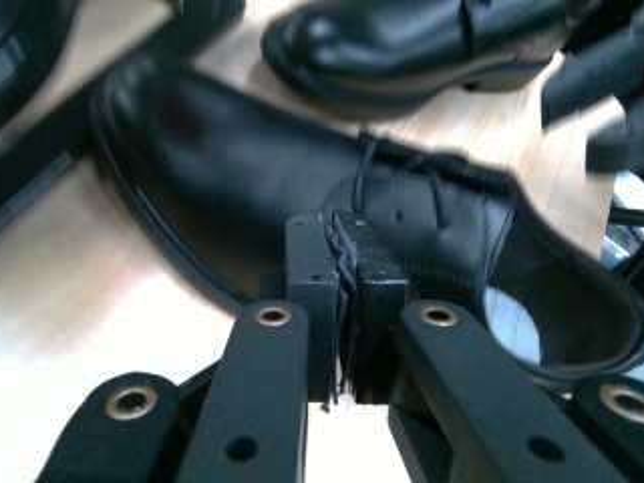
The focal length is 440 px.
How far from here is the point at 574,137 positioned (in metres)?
0.426

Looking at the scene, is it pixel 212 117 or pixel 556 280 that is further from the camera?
pixel 556 280

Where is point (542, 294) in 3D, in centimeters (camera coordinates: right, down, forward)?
(11.7, 2.9, 24.3)

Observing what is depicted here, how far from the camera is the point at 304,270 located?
0.085 metres

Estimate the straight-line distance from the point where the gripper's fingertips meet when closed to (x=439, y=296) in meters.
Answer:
0.080

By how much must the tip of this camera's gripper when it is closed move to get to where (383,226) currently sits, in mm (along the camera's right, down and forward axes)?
(24, -8, 66)

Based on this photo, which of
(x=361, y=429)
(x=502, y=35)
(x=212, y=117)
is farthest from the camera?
(x=502, y=35)

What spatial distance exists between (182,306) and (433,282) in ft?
0.403

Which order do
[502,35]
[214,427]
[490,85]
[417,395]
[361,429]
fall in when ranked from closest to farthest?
[214,427] → [417,395] → [361,429] → [502,35] → [490,85]

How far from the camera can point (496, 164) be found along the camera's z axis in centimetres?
36.5

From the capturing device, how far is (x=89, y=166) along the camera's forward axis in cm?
22.4

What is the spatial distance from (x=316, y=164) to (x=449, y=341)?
133 millimetres

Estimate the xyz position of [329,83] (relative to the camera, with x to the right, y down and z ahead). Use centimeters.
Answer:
(0.4, -9.9, 27.4)

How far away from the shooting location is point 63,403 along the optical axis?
0.179 metres

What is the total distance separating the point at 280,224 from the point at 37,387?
127mm

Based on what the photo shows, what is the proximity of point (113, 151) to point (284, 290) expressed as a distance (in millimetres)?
158

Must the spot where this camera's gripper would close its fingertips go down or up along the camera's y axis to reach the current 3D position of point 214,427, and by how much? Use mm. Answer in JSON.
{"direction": "down", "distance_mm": 20}

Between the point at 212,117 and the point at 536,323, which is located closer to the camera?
the point at 212,117

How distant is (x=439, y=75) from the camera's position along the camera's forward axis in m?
0.311

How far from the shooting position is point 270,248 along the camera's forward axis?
0.195 metres

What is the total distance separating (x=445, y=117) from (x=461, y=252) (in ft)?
0.721

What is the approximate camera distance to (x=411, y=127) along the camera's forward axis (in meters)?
0.340

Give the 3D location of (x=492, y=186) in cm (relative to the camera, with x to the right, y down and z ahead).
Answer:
(6.8, -2.2, 18.2)

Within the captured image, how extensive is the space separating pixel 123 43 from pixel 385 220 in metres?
0.207

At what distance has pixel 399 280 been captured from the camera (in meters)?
0.082

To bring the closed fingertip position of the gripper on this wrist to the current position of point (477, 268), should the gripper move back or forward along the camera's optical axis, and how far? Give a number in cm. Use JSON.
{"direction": "forward", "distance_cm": 6.0}

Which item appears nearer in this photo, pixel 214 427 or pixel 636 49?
pixel 214 427
